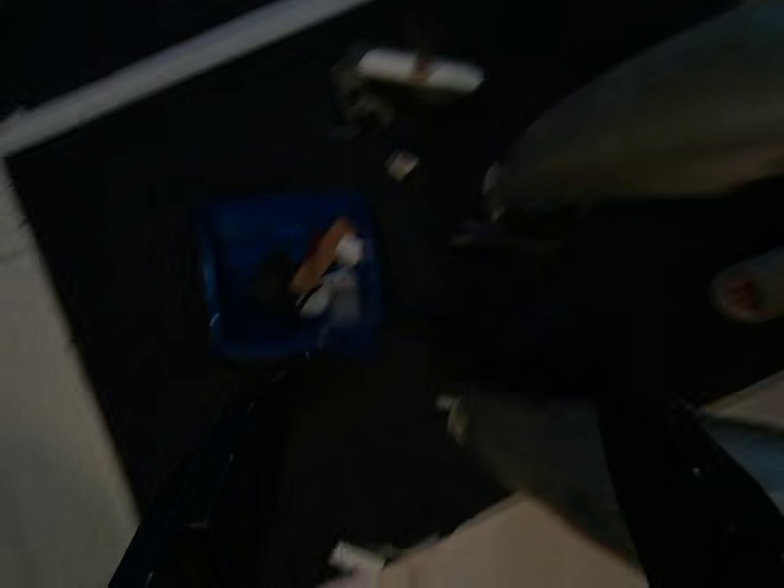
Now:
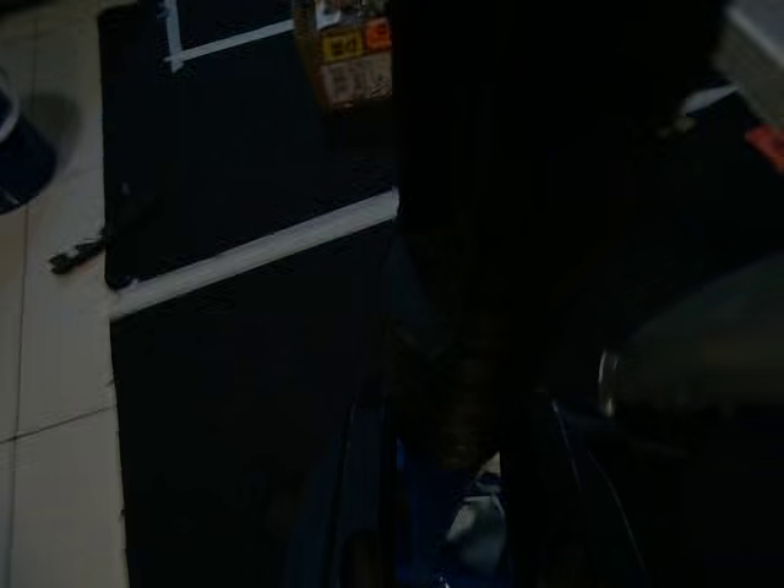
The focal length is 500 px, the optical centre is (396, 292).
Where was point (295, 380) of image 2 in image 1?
[215, 208]
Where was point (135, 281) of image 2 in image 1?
[17, 111]
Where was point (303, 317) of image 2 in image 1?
[214, 145]
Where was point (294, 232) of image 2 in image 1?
[190, 49]
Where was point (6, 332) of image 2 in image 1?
out of view
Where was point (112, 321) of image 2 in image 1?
[8, 155]
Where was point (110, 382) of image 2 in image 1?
[21, 223]
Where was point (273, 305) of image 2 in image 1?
[181, 133]
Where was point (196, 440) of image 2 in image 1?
[126, 272]
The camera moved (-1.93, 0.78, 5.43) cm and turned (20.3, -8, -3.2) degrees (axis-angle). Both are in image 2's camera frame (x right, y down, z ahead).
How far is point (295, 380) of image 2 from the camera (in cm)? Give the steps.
In image 1: (215, 208)
Lens distortion: small
Corrected for the turn = (215, 208) rotated by (-20.3, 8, 3.2) degrees = (291, 379)
Parallax in x = 291 - 295 = -4 px, too small to triangulate
Estimated depth ~ 79.8 cm
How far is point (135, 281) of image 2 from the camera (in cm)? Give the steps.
In image 1: (17, 111)
Lens distortion: small
Corrected for the turn = (17, 111) rotated by (-20.3, 8, 3.2) degrees = (140, 287)
Parallax in y = 287 - 281 = 6 px, too small to triangulate
Estimated depth ~ 91.8 cm
